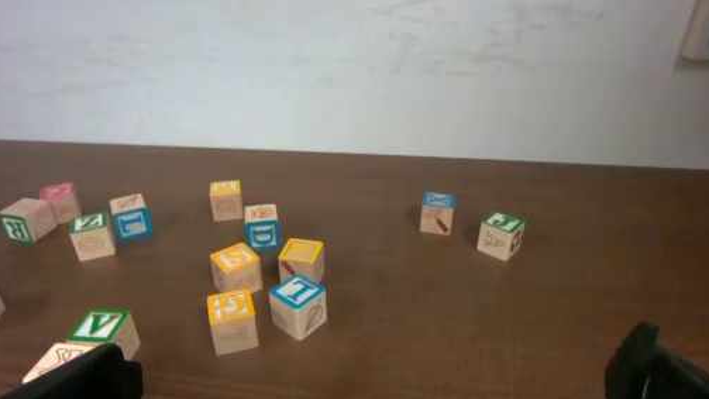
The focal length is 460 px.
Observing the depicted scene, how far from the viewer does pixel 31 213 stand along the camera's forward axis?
43.1 cm

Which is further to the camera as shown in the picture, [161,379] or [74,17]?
[74,17]

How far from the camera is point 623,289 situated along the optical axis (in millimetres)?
386

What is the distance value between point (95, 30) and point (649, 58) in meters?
0.69

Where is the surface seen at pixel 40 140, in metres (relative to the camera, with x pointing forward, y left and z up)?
(0.670, 0.465, 0.088)

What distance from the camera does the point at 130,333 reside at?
31.2 centimetres

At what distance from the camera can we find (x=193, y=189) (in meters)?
0.54

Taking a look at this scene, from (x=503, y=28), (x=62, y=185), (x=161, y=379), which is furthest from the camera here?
(x=503, y=28)

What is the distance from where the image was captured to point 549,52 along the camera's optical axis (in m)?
0.55

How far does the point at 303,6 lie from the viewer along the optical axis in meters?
0.55

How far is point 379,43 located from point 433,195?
21.9cm

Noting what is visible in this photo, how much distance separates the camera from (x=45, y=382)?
0.07 meters

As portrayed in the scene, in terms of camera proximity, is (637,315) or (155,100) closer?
(637,315)

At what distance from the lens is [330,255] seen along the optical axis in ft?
1.39

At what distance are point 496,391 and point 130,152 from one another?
0.56 m

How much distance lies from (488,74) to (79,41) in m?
0.53

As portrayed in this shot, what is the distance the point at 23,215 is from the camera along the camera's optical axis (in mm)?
425

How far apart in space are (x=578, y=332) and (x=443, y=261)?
125mm

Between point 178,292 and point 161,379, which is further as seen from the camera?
point 178,292

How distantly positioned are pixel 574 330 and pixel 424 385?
5.12 inches

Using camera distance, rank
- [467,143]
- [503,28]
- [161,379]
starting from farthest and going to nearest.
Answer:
[467,143], [503,28], [161,379]

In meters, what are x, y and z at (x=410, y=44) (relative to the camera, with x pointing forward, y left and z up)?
(0.562, -0.069, 0.189)

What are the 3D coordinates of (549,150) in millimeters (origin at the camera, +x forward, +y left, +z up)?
(613, -260, 66)
